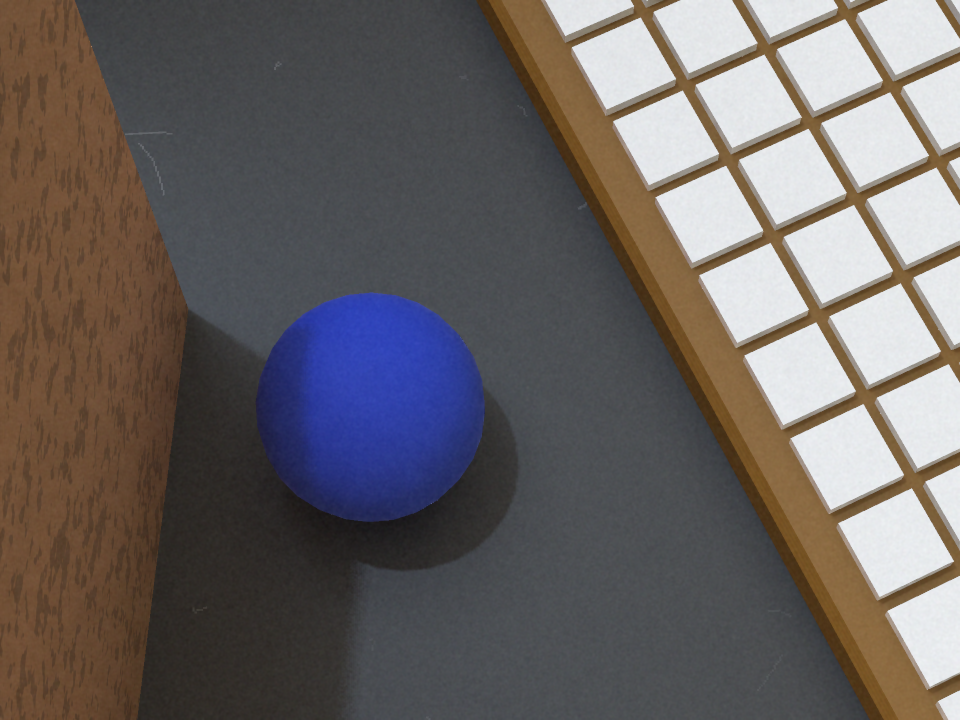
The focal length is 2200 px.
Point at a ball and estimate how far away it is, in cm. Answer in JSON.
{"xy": [370, 407], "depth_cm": 40.2}
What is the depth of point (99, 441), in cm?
37.5
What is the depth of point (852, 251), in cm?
43.9
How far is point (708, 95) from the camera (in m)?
0.45
